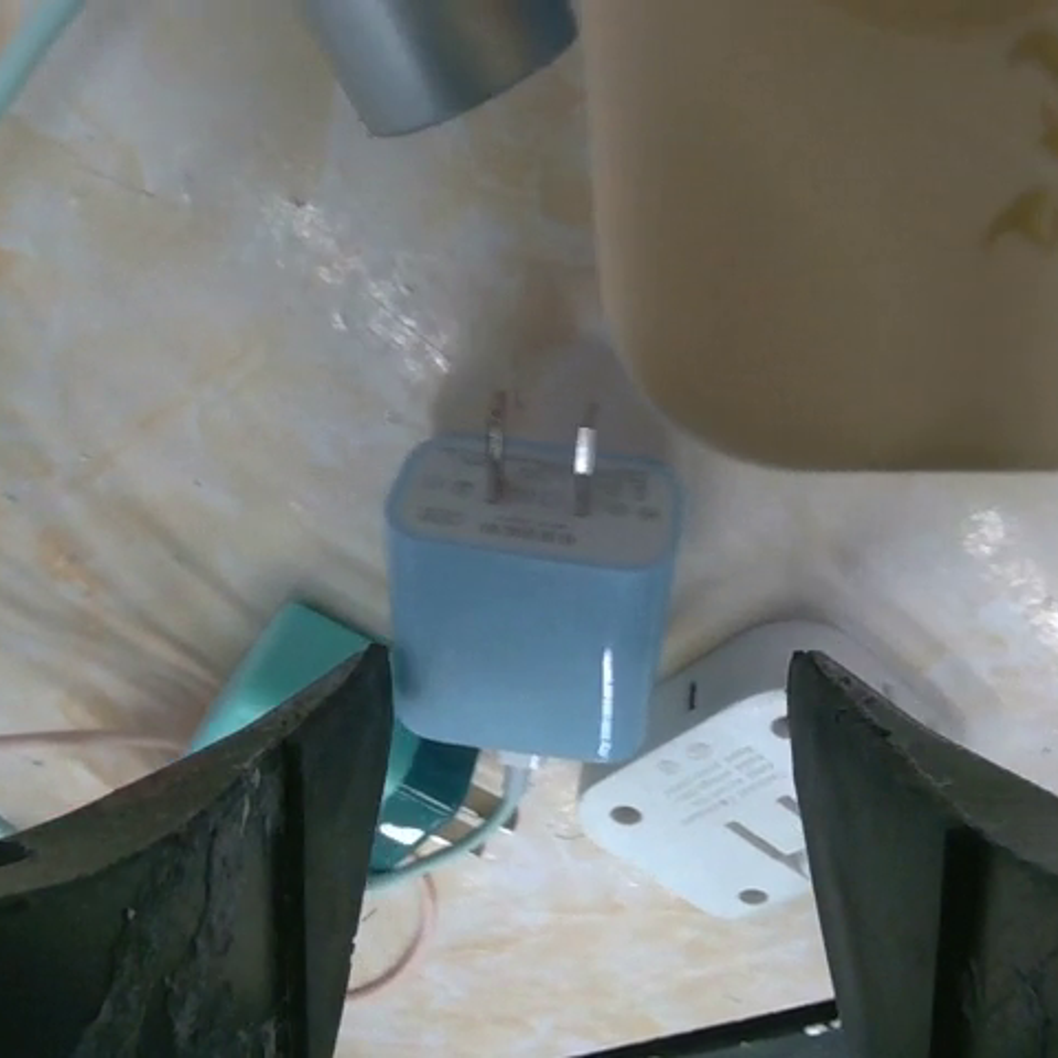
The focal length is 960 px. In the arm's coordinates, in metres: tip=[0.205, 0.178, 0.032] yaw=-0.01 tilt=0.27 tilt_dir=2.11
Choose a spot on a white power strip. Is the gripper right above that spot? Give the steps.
White power strip: pixel (688, 810)
Spot straight below the gripper: (590, 666)
Gap right in the image: about 0.017 m
Gap up in the image: about -0.042 m
Image right, in the arm's axes = (cos(yaw), sin(yaw)) = (cos(-0.01), sin(-0.01)) = (1.000, -0.010)
Image up, in the arm's axes = (-sin(yaw), cos(yaw)) = (0.010, 1.000)
Move = gap right * image right + gap up * image up = 0.017 * (1.000, -0.010) + (-0.042) * (0.010, 1.000) = (0.017, -0.042) m
New position = tip + move = (0.205, 0.178) + (0.017, -0.042) = (0.222, 0.136) m
Distance to move = sqrt(0.017^2 + (-0.042)^2) = 0.045 m
Lined up (within 0.02 m)? 0.045 >= 0.02, so no
